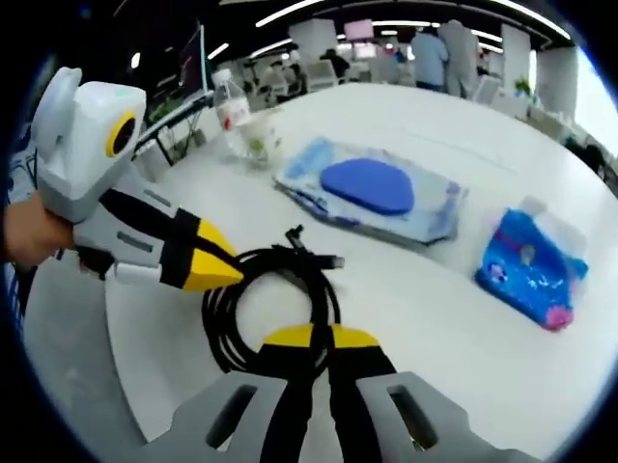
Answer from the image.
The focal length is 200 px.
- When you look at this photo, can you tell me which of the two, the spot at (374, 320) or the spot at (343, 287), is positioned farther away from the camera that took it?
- The spot at (343, 287)
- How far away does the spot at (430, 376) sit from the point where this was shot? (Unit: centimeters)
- 9.4 cm
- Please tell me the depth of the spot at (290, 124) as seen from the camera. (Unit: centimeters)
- 43.6 cm
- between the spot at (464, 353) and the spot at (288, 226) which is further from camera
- The spot at (288, 226)
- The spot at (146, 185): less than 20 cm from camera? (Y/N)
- Y
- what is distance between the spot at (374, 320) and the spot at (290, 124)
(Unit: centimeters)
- 45.7 cm
